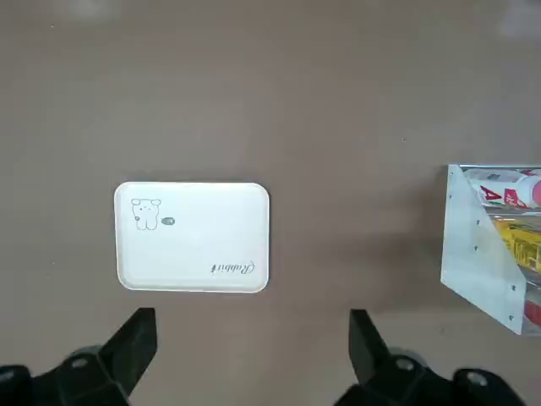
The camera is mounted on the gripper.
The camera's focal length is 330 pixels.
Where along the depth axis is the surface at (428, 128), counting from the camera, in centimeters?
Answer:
I'd estimate 62.8 centimeters.
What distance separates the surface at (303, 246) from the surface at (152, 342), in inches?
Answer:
approx 21.1 inches
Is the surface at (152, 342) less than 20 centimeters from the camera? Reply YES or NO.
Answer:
YES.
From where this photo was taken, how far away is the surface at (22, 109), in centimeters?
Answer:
It's 64.2 centimeters away.
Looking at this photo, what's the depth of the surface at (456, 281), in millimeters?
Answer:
608 millimeters from the camera.
